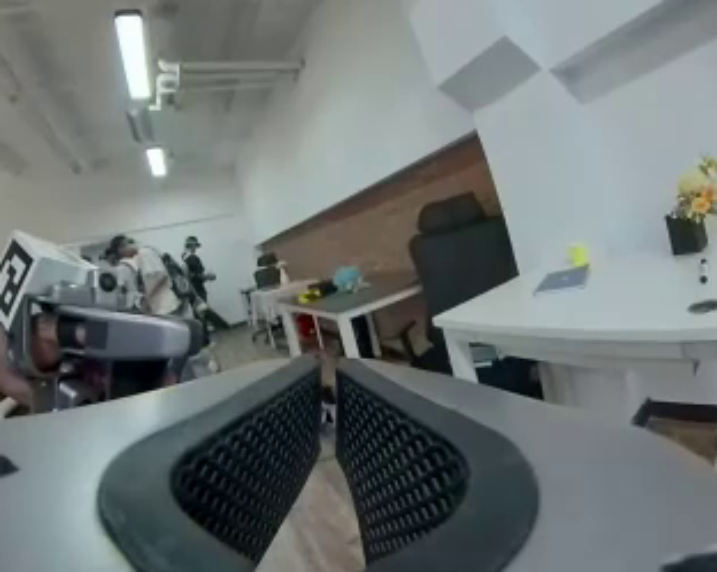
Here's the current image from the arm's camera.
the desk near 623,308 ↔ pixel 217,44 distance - 3.4m
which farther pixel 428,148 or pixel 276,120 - Pixel 276,120
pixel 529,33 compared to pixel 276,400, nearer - Pixel 276,400
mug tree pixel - No mug tree in this image
